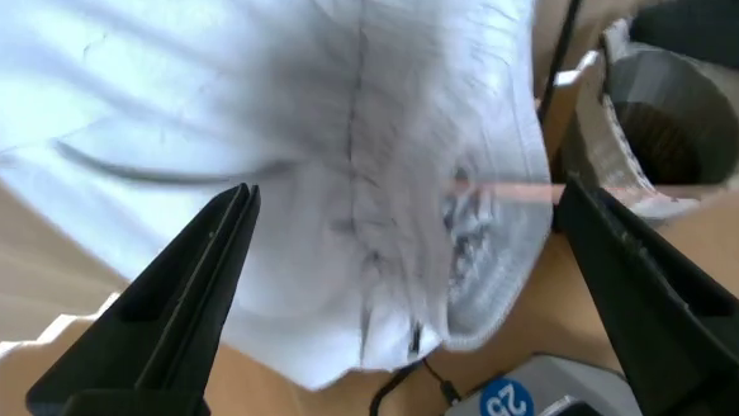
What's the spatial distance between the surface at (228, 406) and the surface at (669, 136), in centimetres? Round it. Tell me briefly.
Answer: Measured point to point, the surface at (228, 406) and the surface at (669, 136) are 140 centimetres apart.
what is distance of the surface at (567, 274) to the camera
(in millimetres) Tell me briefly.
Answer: The distance from the camera to the surface at (567, 274) is 1063 millimetres.
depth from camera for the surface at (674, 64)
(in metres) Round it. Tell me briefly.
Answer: From the viewpoint of this photo, the surface at (674, 64) is 1.01 metres away.
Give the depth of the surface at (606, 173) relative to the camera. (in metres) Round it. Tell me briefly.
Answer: From the viewpoint of this photo, the surface at (606, 173) is 0.87 metres away.
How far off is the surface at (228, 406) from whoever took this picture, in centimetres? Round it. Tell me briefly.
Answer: From the viewpoint of this photo, the surface at (228, 406) is 109 centimetres away.
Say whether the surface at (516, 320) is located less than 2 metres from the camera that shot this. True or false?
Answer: true
